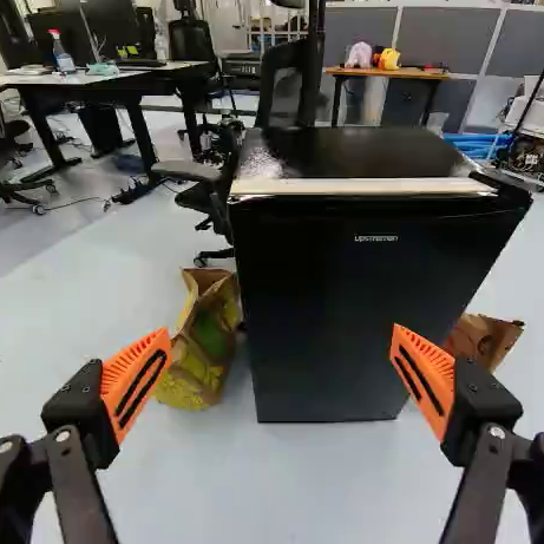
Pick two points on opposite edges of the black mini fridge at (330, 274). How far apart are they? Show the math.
Physical span ≈ 44.5 cm
Edges: (238, 274), (485, 274)
Apparent span = 485 − 238 = 247 px
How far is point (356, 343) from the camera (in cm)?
63.2
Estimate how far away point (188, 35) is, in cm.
203.9
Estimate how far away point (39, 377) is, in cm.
102.1
